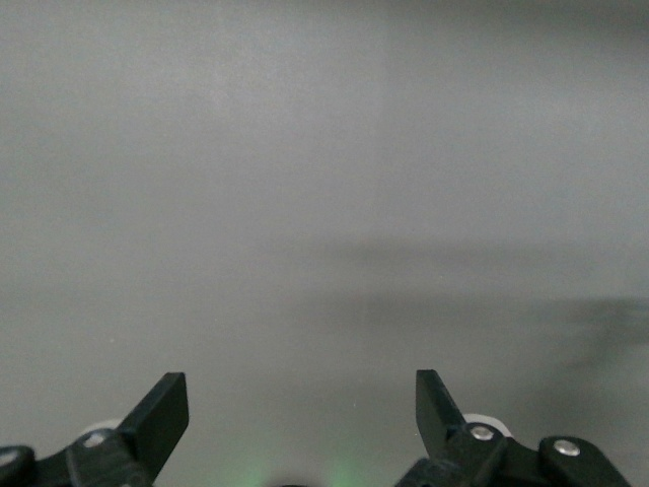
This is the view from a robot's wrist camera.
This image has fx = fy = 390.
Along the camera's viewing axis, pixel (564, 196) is 22 inches out.
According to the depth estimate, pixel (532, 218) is 22 inches from the camera.
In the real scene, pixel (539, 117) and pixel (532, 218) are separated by 5 inches, point to point.
